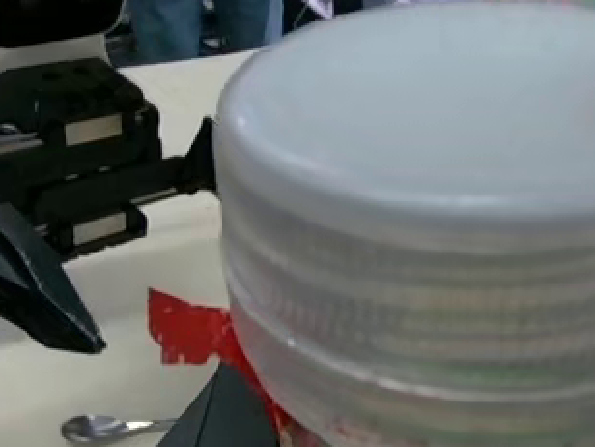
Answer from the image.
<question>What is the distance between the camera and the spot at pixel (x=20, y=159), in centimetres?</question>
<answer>23.4</answer>
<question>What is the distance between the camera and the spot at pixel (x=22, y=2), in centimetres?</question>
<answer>23.2</answer>
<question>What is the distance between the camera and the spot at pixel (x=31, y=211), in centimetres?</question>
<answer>24.0</answer>
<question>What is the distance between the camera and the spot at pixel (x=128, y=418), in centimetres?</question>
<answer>32.5</answer>
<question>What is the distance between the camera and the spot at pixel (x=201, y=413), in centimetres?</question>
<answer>6.9</answer>
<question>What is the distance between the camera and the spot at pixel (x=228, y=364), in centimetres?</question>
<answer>7.3</answer>
